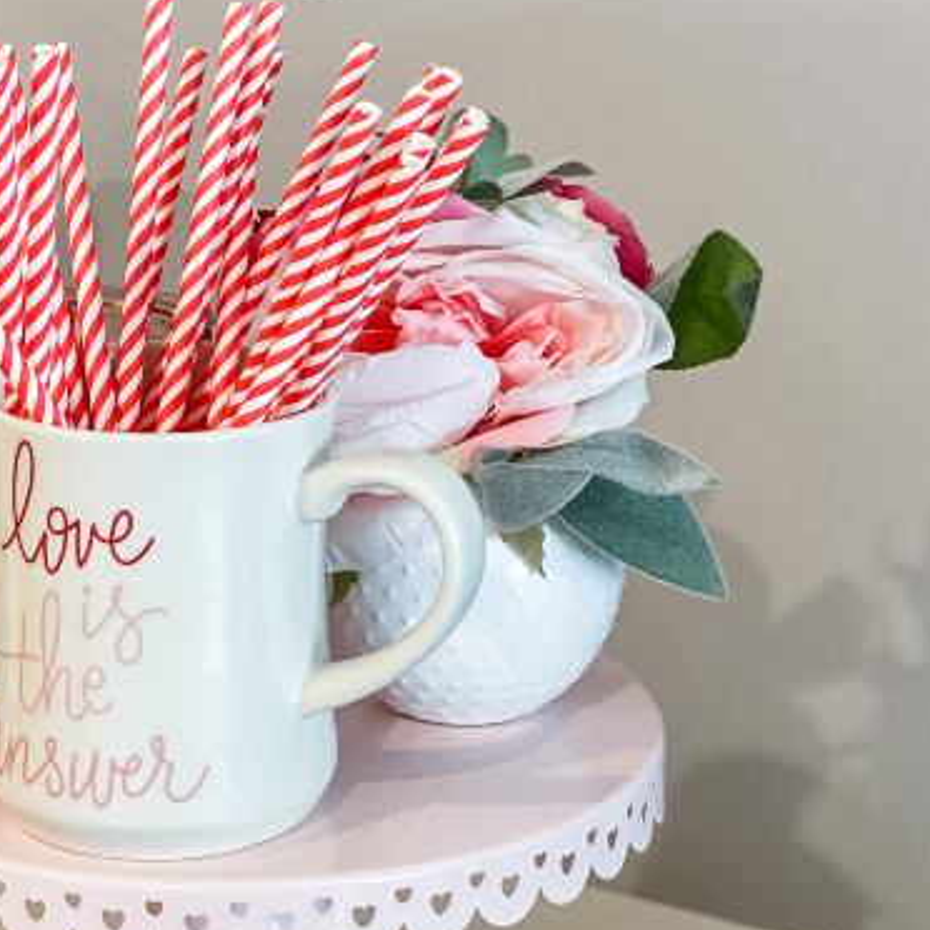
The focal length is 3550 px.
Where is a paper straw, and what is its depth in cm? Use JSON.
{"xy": [143, 208], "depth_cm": 88.0}
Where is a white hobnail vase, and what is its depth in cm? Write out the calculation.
Location: (496, 626)
Edges: (328, 563), (601, 646)
Size in the image = √((601 - 328)² + (646 - 563)²) = 285 px
Physical size ≈ 7.4 cm
Depth = focal length × physical size / size in the image = 3550 × 7.4 / 285 = 92.2 cm
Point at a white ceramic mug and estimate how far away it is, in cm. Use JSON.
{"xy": [183, 623], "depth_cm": 85.3}
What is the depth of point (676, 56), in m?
1.064
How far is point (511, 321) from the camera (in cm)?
89.4
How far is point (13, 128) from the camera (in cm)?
85.9
